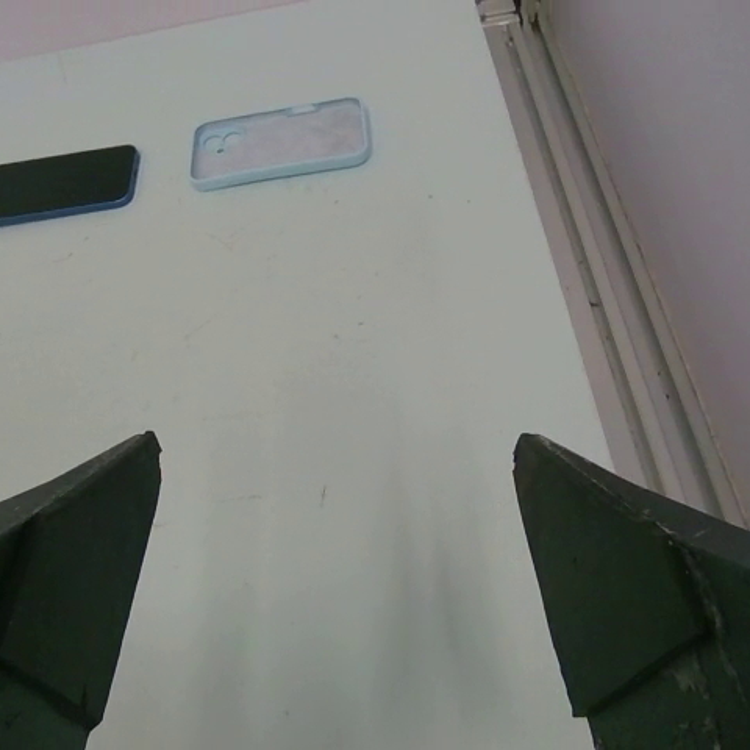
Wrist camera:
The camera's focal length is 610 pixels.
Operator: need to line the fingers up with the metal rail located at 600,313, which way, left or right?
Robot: right
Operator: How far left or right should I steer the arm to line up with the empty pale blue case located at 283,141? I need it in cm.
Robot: left 5
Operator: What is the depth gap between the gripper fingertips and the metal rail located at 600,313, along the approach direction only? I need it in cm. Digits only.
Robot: 21
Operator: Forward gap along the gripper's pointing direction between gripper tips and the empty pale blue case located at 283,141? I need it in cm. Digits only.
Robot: 40
